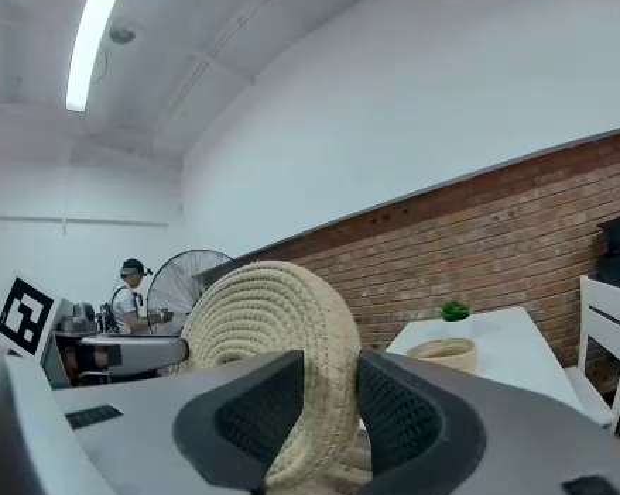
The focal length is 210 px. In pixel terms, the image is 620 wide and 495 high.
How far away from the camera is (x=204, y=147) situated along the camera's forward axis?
2.388m

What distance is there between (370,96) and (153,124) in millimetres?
2528

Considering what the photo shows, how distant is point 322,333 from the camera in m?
0.110

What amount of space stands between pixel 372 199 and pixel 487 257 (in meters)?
0.677

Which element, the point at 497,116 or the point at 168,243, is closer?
the point at 497,116

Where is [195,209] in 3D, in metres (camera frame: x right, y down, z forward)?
(-1.407, -0.467, 2.475)

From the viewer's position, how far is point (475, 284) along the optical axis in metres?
0.896

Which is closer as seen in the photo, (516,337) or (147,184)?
(516,337)

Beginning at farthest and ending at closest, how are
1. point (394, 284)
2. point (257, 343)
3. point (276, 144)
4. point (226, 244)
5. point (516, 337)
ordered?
point (226, 244)
point (276, 144)
point (394, 284)
point (516, 337)
point (257, 343)

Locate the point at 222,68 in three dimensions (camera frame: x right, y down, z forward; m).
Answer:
(-0.859, -1.692, 1.631)

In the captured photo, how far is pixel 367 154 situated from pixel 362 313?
0.970 m

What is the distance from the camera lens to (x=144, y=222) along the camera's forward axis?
2.411 meters

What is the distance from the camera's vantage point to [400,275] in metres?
1.149

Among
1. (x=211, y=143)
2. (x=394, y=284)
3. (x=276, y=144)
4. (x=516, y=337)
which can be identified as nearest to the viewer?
(x=516, y=337)

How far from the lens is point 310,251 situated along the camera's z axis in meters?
1.557

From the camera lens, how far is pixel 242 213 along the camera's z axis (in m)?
1.849

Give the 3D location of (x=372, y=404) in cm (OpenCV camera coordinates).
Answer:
(2.9, 7.7, 8.7)

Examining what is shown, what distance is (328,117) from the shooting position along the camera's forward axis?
128.2cm

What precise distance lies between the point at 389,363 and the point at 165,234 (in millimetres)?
3162

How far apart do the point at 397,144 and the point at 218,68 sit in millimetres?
1867

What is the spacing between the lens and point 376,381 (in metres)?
0.087

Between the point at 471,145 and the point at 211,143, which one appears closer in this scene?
the point at 471,145

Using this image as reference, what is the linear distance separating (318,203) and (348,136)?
456mm
